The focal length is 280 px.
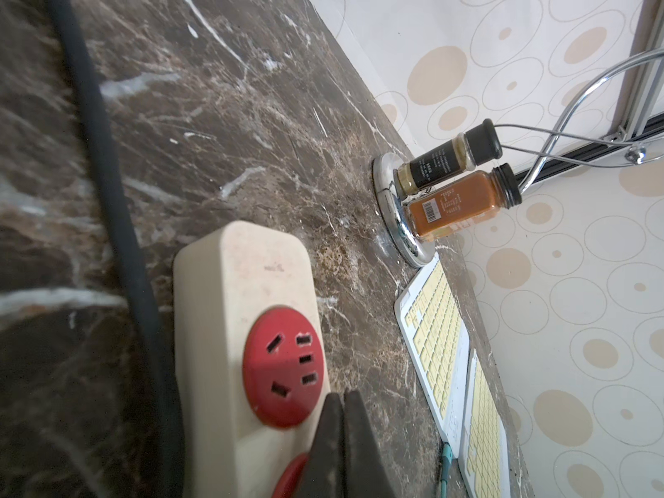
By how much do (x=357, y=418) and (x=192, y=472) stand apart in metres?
0.05

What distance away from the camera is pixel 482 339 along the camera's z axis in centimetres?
59.6

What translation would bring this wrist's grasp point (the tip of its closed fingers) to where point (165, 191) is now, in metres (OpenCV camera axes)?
(-0.068, -0.071, 0.017)

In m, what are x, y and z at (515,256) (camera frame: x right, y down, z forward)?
(0.499, 0.018, 0.741)

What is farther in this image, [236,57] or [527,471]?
[527,471]

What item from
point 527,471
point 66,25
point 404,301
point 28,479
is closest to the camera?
point 28,479

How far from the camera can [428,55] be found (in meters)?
0.46

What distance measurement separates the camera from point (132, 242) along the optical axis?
9.5 cm

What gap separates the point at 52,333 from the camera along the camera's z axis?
74 mm

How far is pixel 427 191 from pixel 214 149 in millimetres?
251

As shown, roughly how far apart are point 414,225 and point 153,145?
257 mm

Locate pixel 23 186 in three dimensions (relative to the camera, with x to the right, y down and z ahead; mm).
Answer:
(-84, -16, 79)

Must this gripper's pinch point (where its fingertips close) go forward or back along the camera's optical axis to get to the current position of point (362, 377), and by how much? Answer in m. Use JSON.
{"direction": "forward", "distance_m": 0.087}

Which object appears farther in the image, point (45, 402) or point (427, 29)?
point (427, 29)

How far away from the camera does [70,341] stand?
77 mm

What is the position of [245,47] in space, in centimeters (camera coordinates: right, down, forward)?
(-5.8, -12.7, 18.9)

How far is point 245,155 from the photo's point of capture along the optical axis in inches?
6.19

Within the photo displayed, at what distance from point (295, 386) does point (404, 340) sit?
186 millimetres

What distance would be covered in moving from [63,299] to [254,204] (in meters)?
0.09

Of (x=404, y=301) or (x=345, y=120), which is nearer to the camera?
(x=404, y=301)

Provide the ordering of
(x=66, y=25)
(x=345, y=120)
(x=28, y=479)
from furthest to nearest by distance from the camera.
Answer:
(x=345, y=120) > (x=66, y=25) > (x=28, y=479)

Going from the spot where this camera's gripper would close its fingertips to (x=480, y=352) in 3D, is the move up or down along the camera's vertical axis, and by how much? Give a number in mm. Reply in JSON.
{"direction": "down", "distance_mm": 140}

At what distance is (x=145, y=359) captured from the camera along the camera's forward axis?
3.49 inches

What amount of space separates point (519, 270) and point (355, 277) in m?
0.70

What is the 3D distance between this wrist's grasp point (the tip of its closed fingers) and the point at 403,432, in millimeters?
143

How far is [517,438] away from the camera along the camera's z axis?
1.920 feet

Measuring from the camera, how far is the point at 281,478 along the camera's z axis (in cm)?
8.1
